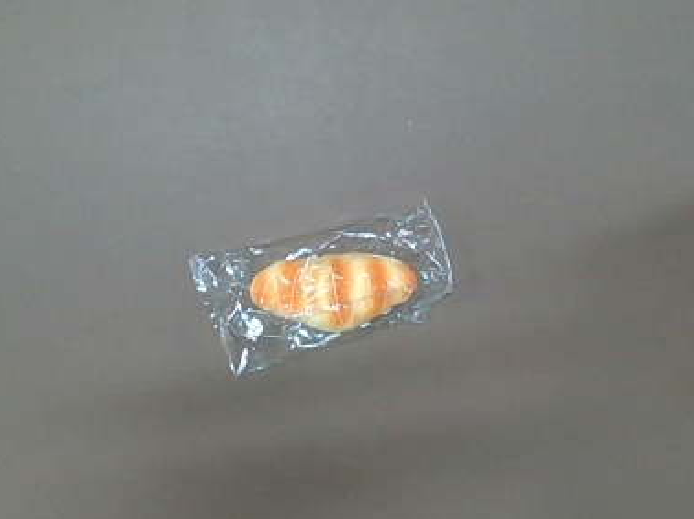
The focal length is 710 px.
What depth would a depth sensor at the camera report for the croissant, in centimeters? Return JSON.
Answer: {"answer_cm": 55.6}
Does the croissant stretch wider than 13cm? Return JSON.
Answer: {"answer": false}
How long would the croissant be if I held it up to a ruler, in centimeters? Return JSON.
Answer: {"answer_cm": 13.0}
